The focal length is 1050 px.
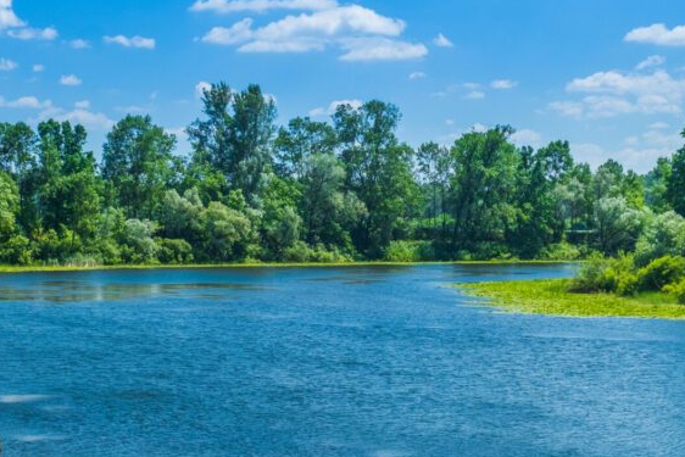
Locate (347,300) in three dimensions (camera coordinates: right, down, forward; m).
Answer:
(0.40, 5.37, 78.48)

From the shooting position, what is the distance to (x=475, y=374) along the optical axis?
4063cm

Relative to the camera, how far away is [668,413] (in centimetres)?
3281

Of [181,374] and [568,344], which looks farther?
[568,344]

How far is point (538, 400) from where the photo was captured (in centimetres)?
3503

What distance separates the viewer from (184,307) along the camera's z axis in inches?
2816

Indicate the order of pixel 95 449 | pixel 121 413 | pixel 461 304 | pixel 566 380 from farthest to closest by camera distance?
pixel 461 304 → pixel 566 380 → pixel 121 413 → pixel 95 449

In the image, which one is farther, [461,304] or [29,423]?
[461,304]

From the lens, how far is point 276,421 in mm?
31619

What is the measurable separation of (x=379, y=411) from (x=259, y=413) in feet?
12.6

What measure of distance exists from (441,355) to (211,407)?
49.7 ft

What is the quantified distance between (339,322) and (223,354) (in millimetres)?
15369

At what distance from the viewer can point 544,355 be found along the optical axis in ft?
150

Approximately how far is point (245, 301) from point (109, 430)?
154 feet

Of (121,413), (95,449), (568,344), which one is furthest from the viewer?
(568,344)

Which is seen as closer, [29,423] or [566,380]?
[29,423]

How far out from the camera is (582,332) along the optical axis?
5495 cm

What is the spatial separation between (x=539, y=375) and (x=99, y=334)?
24.8 m

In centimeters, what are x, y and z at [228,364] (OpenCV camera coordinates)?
(-474, 568, 4358)

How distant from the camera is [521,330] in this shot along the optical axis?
2186 inches

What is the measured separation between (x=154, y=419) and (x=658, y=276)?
51.2 meters

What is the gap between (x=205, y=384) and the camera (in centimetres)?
3847

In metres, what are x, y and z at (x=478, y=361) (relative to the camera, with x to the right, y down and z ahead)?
(5.69, 5.58, 44.24)
